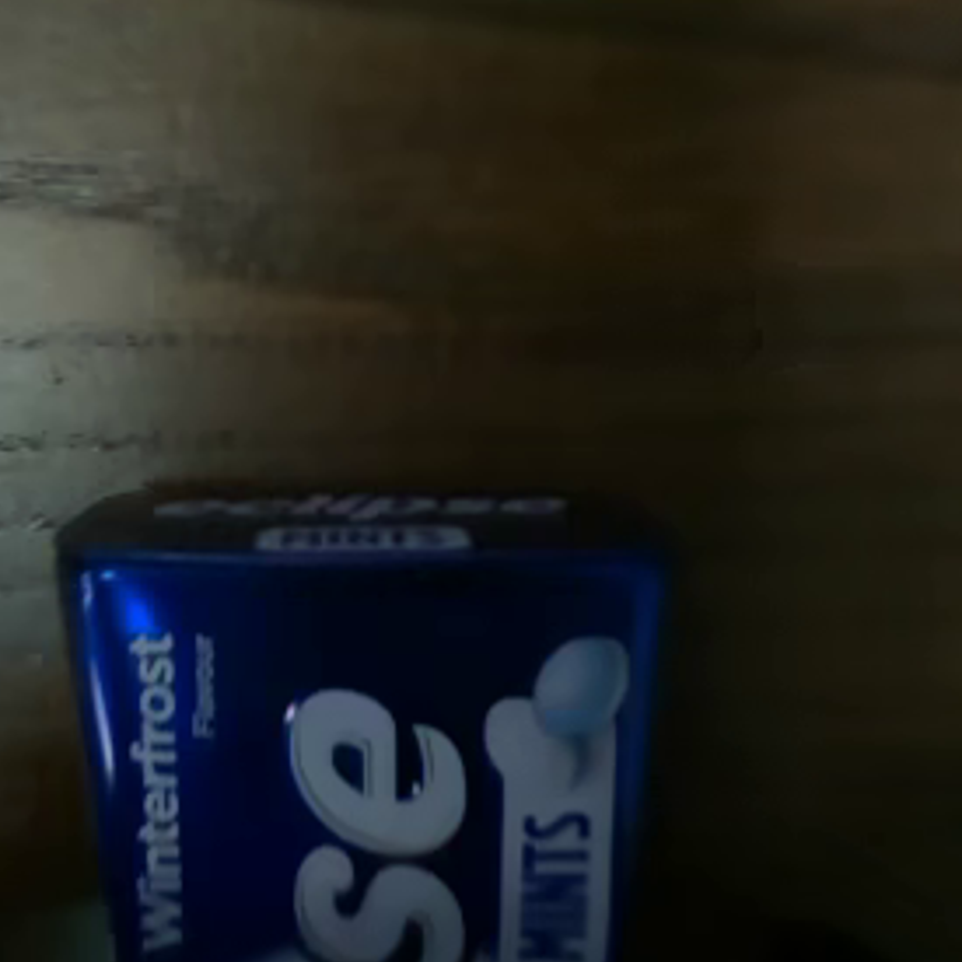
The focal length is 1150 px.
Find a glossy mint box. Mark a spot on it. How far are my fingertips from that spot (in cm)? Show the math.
Where the fingertips would meet: pixel (375, 919), depth: about 9.9 cm
Glossy mint box: pixel (365, 659), depth: about 6.8 cm
Forward = object depth - fingertip depth = 6.8 - 9.9 = -3.1 cm
Right of the fingertips: about -0.1 cm
Down from the fingertips: about -2.5 cm
Total distance = sqrt(forward^2 + right^2 + down^2) = sqrt((-3.1)^2 + (-0.1)^2 + (-2.5)^2) = 4.0 cm
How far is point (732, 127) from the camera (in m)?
0.083
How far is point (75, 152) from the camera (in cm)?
8.4
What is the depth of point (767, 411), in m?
0.088
